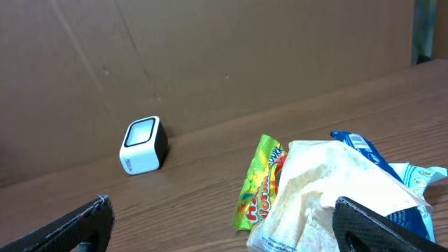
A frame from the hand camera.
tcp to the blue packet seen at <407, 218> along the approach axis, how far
Approximately 7 centimetres
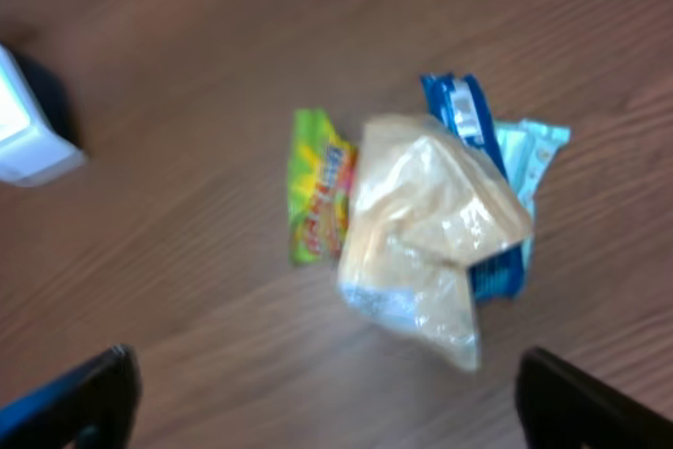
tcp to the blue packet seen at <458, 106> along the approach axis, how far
Approximately 26 centimetres
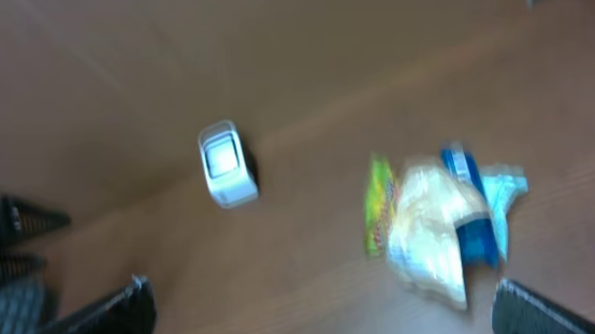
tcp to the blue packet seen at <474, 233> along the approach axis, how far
Approximately 29 centimetres
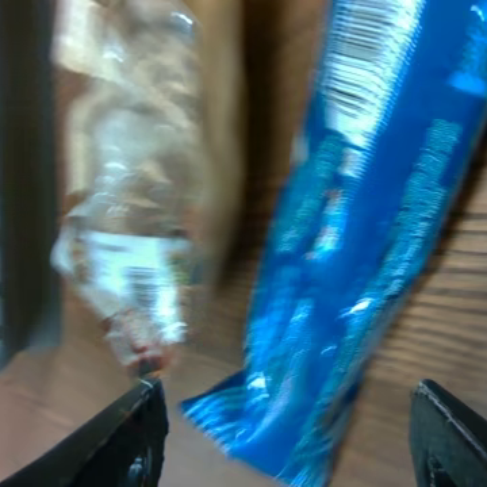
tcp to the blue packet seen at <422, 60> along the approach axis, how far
Approximately 3 centimetres
